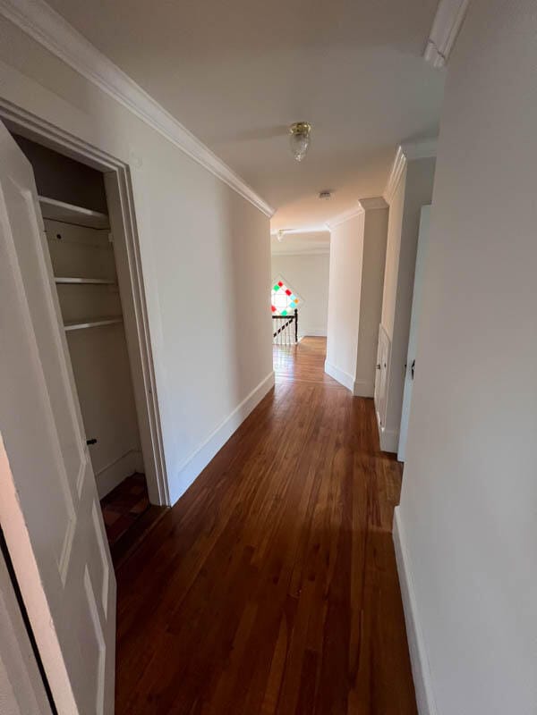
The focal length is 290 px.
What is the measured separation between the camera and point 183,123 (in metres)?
1.68

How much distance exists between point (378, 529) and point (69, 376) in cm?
184

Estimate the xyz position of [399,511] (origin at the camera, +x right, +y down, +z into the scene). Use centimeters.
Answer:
(72, 85, 158)

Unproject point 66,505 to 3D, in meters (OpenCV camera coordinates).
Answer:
(-0.58, 0.43, 0.82)

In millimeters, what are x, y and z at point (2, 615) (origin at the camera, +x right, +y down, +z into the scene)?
(-441, 428, 473)

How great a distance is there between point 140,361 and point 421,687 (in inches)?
71.6

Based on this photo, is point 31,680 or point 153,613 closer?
point 31,680

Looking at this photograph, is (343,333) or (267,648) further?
(343,333)

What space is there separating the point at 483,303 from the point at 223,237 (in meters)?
2.19

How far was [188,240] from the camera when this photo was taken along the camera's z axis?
78.0 inches

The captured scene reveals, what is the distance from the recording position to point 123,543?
1.66 metres

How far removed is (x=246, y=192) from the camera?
276cm

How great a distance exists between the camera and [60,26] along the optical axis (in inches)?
40.1

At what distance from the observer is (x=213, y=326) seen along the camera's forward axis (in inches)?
94.6

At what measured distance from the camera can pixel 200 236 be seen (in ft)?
7.00

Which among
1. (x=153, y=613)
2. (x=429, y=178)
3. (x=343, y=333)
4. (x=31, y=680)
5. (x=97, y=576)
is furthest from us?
(x=343, y=333)

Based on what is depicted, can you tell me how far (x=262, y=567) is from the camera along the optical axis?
4.96 feet

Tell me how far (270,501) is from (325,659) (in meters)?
0.88

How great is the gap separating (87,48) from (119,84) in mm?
190

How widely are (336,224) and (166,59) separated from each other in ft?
11.1

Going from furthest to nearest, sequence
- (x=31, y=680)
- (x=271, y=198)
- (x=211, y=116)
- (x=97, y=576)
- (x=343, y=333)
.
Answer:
(x=343, y=333)
(x=271, y=198)
(x=211, y=116)
(x=97, y=576)
(x=31, y=680)

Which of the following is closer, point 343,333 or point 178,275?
point 178,275

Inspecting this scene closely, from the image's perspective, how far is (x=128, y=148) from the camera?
141 cm
